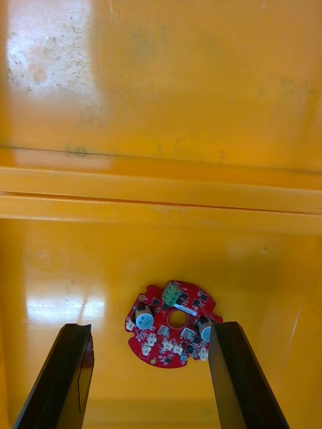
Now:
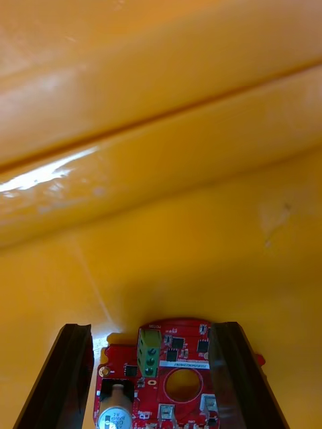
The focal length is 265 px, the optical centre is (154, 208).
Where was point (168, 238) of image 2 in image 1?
[204, 241]
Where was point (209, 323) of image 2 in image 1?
[204, 291]
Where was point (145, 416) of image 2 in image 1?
[152, 328]
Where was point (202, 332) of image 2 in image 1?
[199, 295]
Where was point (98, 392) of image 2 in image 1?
[134, 307]
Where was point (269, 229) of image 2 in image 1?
[252, 255]
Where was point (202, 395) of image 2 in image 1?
[185, 328]
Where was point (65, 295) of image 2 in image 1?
[139, 250]
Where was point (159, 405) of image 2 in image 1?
[161, 325]
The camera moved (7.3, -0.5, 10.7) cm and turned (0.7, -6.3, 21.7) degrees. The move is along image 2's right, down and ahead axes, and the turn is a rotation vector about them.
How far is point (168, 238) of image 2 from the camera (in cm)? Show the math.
Same point in image 1: (204, 241)
Lens distortion: small
Without the rotation = (204, 241) rotated by (-0.7, 6.3, -21.7) degrees = (244, 218)
Disparity in x = 244 − 168 = 76 px
Pixels from centre = 244 − 154 = 90 px
Depth = (focal length × move right − pixels from centre × move ahead) ÷ disparity = (265 × 7.3 − 90 × 10.7) ÷ 76 = (1934.5 − 963) ÷ 76 = 971.5 ÷ 76 = 12.8 cm
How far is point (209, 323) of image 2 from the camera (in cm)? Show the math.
Same point in image 1: (204, 291)
Lens distortion: small
Without the rotation = (204, 291) rotated by (-0.7, 6.3, -21.7) degrees = (264, 266)
Disparity in y = 266 − 323 = -57 px
Pixels from centre = 266 − 208 = 58 px
Depth = (focal length × move down − pixels from centre × move ahead) ÷ disparity = (265 × (-0.5) − 58 × 10.7) ÷ (-57) = (-132.5 − 620.6) ÷ (-57) = -753.1 ÷ (-57) = 13.2 cm
